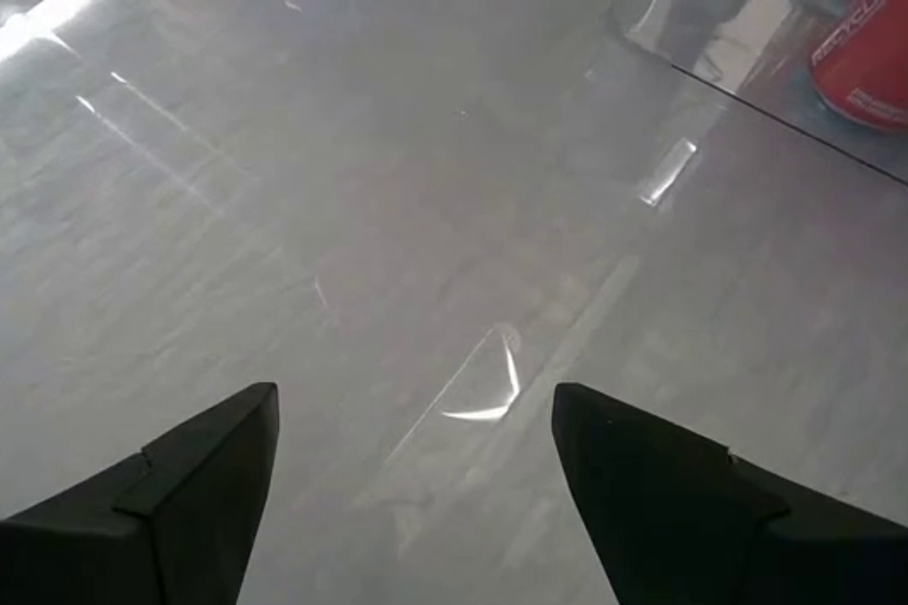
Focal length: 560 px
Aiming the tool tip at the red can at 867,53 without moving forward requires 20.5 cm to the right and 8.0 cm up.
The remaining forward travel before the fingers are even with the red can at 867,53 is 16.8 cm.
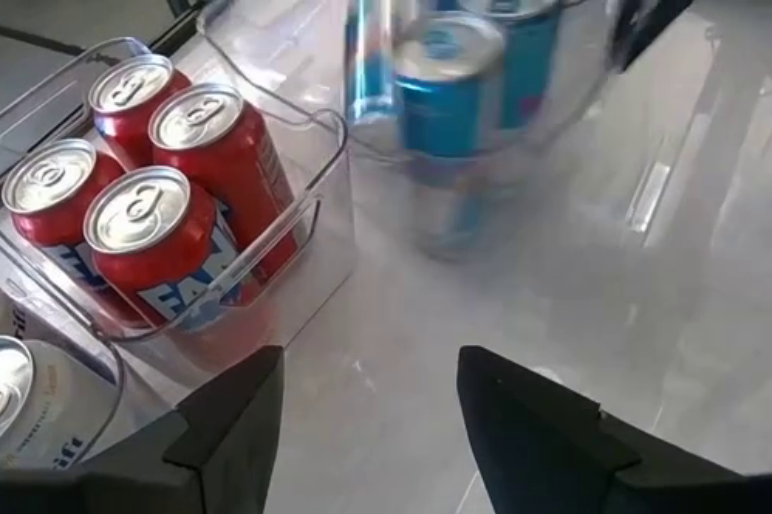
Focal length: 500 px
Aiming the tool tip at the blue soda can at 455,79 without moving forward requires 4.7 cm to the right and 6.5 cm up.
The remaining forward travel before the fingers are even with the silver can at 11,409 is 6.6 cm.
